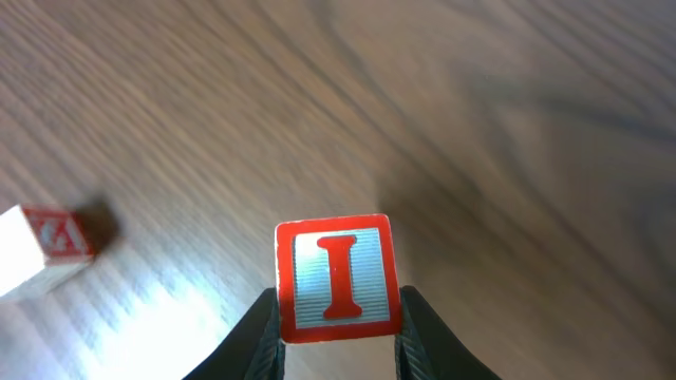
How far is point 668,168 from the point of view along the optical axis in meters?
0.158

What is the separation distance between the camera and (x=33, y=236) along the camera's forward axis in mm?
146

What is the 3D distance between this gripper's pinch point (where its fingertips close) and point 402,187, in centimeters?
8.6

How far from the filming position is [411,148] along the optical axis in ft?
0.551

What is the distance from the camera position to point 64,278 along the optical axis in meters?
0.166

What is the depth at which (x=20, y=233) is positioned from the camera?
0.475ft

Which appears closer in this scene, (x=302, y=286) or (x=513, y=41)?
(x=302, y=286)

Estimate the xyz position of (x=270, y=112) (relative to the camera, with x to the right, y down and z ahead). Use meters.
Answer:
(-0.033, -0.039, 0.175)

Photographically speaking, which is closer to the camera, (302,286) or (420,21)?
(302,286)

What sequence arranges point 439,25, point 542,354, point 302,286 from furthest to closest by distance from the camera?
point 439,25 → point 542,354 → point 302,286

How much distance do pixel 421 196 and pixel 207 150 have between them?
11.0cm

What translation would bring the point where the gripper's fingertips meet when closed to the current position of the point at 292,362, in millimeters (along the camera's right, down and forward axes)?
(-20, 46, 63)

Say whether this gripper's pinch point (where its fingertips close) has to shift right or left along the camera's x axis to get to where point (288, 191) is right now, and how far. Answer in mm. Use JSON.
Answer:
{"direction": "left", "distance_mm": 22}

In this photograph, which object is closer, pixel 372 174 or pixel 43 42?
pixel 372 174

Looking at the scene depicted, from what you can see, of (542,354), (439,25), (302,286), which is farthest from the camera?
(439,25)

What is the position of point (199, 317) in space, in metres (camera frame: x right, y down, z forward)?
(-0.065, 0.062, 0.164)

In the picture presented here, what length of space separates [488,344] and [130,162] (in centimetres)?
19.6

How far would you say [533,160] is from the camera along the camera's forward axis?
16.3 cm

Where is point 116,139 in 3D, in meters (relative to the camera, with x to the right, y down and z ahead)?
(-0.115, -0.026, 0.179)

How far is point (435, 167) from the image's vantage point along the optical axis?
166 millimetres

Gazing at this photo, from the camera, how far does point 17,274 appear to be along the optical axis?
0.464 ft

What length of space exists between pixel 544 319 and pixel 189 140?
191mm

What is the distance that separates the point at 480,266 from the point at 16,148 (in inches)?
9.70

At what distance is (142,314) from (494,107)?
0.656ft

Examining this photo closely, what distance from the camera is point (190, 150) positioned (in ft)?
0.576

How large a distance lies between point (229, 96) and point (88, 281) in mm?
117

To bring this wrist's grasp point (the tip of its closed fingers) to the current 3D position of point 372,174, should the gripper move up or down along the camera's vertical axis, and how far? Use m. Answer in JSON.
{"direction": "up", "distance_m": 0.042}
